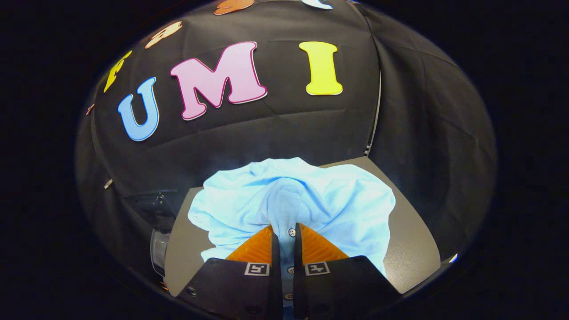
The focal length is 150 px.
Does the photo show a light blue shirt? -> Yes
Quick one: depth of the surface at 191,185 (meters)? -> 0.646 meters
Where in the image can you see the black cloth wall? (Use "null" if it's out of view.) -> 275,129
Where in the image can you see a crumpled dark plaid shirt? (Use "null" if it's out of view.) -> null
